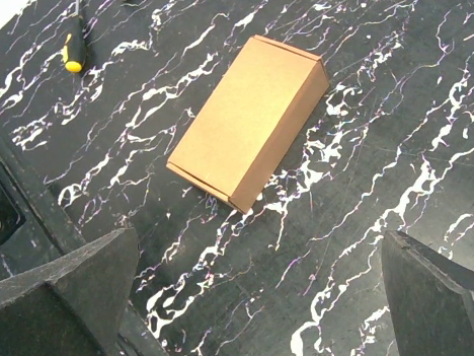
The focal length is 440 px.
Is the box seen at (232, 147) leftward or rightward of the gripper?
Left
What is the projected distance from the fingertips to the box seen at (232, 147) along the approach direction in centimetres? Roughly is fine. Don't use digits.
Twenty-five centimetres
